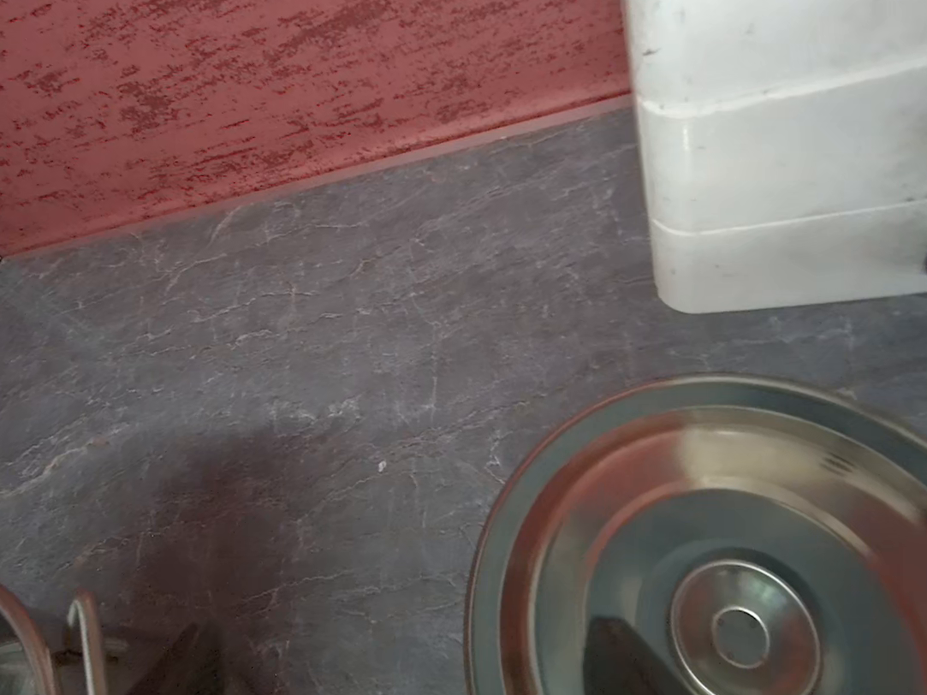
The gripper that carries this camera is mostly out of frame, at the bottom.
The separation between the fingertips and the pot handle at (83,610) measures 18.7 cm.
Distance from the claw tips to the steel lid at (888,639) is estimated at 27.6 cm.
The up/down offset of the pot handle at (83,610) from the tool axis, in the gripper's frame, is 10.6 cm down.
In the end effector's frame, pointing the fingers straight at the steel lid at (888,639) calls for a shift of 21.4 cm right and 13.8 cm down.
